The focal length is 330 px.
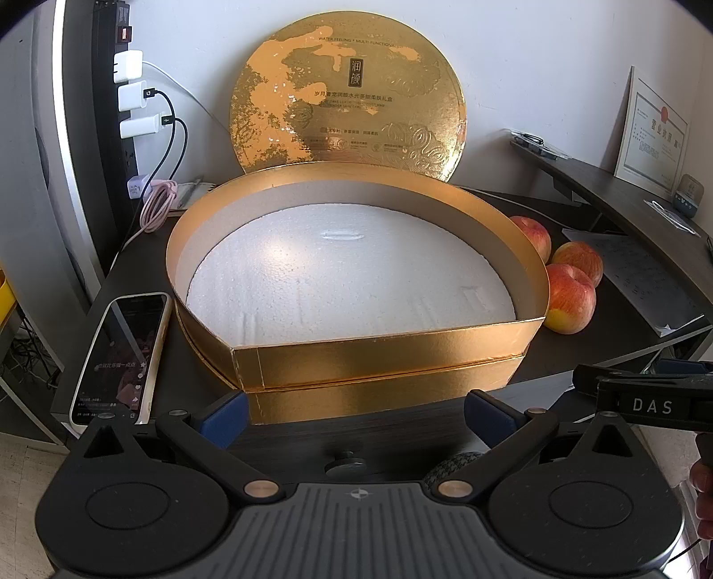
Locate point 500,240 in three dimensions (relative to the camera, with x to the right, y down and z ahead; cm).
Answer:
(17.1, -8.9, 37.6)

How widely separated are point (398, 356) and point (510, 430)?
0.118 meters

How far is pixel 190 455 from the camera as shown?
2.74 inches

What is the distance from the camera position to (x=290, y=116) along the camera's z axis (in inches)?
16.36

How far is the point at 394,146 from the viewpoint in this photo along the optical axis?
45.6 cm

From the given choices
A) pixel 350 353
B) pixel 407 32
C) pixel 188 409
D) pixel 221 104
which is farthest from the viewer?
pixel 221 104

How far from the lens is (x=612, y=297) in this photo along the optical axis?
16.85 inches

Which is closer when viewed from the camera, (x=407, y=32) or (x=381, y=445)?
(x=381, y=445)

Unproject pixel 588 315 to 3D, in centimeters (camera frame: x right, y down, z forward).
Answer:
(25.4, 0.2, 30.9)

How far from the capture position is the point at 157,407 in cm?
22.8

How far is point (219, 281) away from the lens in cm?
32.5

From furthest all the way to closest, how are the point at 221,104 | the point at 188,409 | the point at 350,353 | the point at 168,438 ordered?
1. the point at 221,104
2. the point at 188,409
3. the point at 350,353
4. the point at 168,438

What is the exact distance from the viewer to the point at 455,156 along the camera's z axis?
0.474 metres

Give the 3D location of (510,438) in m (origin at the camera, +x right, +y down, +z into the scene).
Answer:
(0.040, 0.034, 0.078)

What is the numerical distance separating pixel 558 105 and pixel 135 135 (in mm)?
816

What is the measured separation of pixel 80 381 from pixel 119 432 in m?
0.234

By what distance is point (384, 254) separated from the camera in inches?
15.32

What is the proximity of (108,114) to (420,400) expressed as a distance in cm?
55.9

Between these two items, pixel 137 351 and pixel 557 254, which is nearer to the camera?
pixel 137 351

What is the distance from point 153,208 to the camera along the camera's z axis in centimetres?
43.3

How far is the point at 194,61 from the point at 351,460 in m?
0.633

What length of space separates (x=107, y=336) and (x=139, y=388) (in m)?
0.084

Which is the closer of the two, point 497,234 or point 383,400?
point 383,400
